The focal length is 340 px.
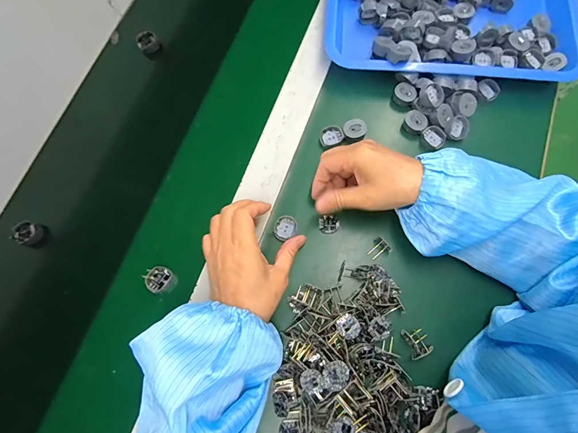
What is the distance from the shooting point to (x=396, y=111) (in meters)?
0.444

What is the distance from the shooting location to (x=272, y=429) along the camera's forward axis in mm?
356

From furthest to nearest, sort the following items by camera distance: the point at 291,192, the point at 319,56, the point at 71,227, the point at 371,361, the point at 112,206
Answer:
the point at 112,206, the point at 71,227, the point at 319,56, the point at 291,192, the point at 371,361

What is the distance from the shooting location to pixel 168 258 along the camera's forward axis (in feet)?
1.430

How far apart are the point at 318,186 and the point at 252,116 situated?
212mm

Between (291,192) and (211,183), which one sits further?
(211,183)

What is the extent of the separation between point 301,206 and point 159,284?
0.185m

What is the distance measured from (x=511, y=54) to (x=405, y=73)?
0.452 ft

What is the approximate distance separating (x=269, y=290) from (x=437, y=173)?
0.198 m

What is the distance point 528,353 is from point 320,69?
399 millimetres

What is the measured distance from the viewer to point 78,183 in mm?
661

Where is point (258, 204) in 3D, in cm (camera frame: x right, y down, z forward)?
(-3.2, -1.3, 36.4)

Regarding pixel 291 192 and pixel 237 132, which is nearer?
pixel 291 192

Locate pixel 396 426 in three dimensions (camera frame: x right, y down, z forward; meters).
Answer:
(0.105, 0.205, 0.324)

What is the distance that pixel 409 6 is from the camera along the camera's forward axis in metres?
0.462

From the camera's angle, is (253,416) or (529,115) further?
(529,115)

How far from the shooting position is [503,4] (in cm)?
46.2

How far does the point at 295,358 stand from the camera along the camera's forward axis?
340 millimetres

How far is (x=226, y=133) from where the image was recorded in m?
0.498

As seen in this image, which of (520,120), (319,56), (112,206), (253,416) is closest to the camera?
(253,416)

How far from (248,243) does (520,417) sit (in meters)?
0.248

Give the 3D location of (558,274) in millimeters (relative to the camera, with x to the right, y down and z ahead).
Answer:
(264, 57, 322)

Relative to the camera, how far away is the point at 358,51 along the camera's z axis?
0.448 metres
